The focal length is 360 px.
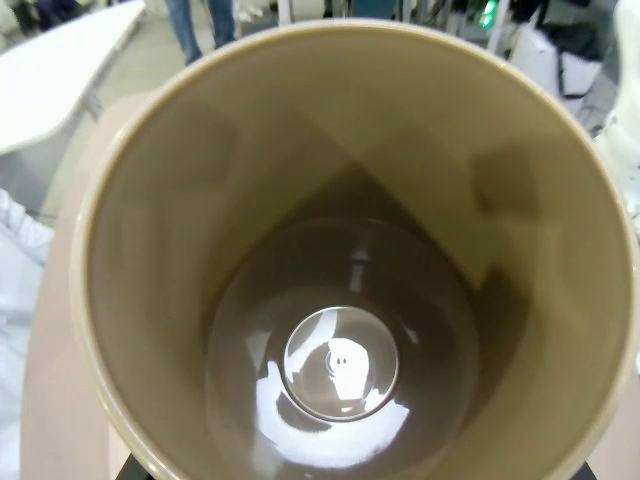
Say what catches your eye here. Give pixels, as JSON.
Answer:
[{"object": "brown cup", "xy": [340, 260]}]

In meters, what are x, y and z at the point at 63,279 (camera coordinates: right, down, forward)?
(-0.259, 0.034, 0.303)

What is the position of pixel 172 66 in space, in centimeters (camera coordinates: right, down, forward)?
(-104.0, -126.8, 221.2)

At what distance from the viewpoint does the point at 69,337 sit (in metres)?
0.27

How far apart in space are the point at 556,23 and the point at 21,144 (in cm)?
246.0

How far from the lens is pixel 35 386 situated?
0.797 feet

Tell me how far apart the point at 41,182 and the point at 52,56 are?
4.306 feet

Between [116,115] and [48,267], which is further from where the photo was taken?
[116,115]

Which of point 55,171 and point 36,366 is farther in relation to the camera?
point 55,171

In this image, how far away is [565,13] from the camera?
6.252 feet

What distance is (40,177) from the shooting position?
1.61 metres

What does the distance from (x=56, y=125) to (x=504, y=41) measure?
2.92 meters

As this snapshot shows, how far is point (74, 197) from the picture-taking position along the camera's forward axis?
36.2 cm

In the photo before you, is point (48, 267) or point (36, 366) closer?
point (36, 366)

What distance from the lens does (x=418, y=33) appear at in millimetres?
67

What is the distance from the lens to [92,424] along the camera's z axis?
231 millimetres

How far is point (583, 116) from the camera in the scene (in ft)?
5.90

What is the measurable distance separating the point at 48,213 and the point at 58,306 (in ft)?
5.39
